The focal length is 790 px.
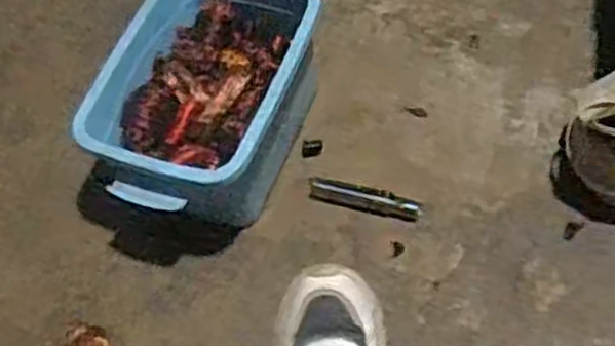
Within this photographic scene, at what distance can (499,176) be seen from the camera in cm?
86.5

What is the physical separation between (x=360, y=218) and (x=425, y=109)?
0.527 ft

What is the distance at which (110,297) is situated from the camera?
0.89 meters

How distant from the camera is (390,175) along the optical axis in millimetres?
901

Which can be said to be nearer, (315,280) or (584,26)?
(315,280)

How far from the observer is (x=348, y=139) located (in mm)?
932

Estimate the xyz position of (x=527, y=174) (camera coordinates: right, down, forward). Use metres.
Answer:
(0.242, 0.001, 0.861)

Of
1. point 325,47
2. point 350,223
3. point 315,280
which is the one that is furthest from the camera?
point 325,47

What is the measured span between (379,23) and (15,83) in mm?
485

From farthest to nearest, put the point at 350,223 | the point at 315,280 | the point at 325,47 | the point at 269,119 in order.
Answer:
the point at 325,47 > the point at 350,223 > the point at 269,119 > the point at 315,280

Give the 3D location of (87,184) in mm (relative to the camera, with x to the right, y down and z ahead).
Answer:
(-263, 13, 966)

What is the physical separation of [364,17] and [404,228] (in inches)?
11.30

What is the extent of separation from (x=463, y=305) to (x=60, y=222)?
47.5cm

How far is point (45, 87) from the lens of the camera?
1041mm

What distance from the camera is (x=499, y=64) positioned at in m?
0.95

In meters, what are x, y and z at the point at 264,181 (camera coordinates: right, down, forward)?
(-0.047, 0.009, 0.870)

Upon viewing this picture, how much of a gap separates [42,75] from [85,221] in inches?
8.97

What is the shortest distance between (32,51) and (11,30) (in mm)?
57

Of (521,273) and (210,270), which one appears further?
(210,270)

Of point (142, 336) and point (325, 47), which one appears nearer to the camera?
point (142, 336)

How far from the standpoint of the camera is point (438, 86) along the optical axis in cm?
94.7

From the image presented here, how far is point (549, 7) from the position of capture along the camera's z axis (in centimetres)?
94.5

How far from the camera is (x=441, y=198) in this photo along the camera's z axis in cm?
86.9
